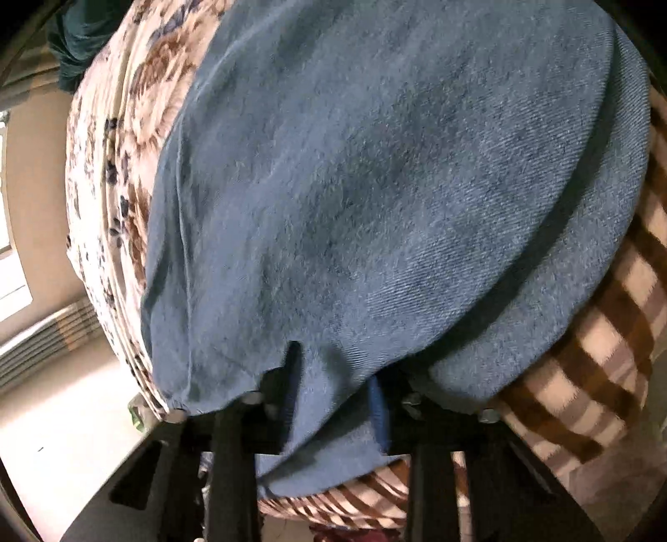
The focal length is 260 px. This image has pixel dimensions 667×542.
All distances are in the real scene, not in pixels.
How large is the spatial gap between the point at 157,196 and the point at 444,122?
0.198 meters

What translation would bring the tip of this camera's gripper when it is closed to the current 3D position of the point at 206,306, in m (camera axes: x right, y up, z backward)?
(-0.081, 0.022, -0.020)

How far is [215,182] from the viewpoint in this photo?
5.01 inches

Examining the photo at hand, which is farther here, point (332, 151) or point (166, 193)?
point (166, 193)

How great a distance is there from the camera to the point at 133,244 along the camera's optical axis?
0.278m

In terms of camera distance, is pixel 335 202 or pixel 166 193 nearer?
pixel 335 202

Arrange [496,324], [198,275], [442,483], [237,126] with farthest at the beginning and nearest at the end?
[198,275] → [237,126] → [496,324] → [442,483]

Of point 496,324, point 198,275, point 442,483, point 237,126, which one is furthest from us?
point 198,275

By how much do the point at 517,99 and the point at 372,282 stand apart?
0.261 ft

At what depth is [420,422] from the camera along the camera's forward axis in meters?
0.067

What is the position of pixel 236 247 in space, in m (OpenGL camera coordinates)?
(-0.048, 0.018, -0.123)

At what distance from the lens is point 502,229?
0.062 meters

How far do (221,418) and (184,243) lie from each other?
0.422 feet

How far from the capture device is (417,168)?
7.2 cm

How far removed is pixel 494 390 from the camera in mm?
80

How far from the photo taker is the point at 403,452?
63 mm

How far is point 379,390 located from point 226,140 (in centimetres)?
13.8

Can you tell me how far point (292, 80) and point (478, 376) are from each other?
14.4 cm

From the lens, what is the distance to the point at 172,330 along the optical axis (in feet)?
0.650

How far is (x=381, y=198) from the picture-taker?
8.0cm

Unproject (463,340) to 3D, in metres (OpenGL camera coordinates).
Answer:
(0.046, -0.020, -0.082)

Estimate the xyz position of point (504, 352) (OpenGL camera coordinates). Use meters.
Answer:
(0.061, -0.025, -0.075)

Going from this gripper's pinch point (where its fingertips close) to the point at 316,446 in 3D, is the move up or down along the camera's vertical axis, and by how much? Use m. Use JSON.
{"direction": "down", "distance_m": 0.063}

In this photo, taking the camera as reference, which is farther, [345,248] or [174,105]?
[174,105]

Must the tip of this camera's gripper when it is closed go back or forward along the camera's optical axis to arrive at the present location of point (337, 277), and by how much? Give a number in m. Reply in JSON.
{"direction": "back", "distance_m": 0.032}

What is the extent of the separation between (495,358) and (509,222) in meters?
0.048

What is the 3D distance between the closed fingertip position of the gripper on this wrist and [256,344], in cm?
4.3
